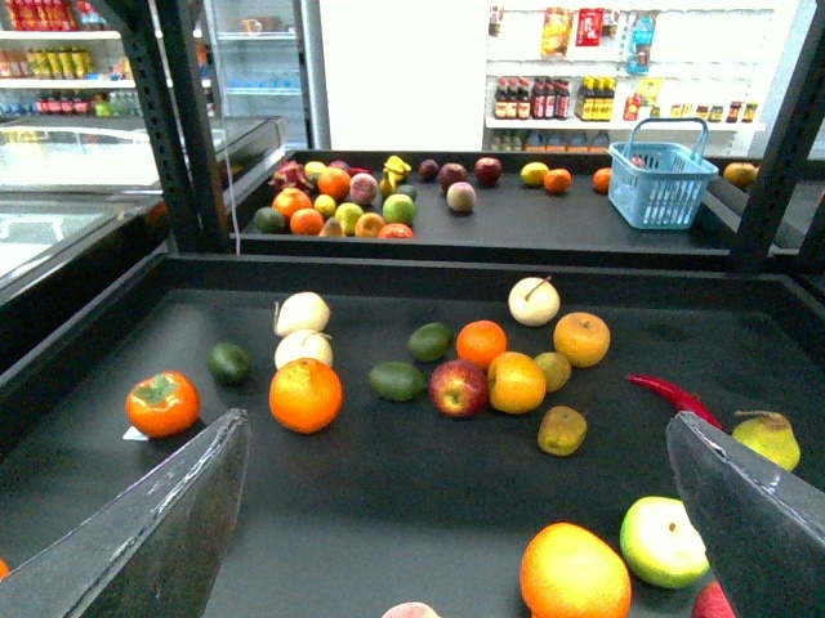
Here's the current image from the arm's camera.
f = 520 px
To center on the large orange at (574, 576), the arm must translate right.
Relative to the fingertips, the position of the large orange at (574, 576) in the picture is lower.
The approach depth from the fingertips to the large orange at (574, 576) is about 19.0 centimetres.
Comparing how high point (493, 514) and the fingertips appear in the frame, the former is lower.
